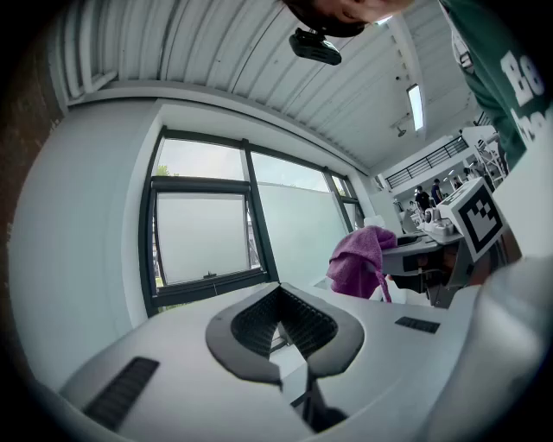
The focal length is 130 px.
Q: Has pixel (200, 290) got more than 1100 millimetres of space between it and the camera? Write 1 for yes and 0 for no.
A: 0
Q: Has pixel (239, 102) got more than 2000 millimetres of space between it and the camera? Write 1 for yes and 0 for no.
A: 0
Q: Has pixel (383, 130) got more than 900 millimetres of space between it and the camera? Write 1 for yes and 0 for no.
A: 1
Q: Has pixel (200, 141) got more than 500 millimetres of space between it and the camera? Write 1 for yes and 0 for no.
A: 1
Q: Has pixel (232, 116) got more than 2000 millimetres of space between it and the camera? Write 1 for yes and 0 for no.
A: 0
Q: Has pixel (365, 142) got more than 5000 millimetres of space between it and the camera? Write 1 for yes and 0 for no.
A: 0
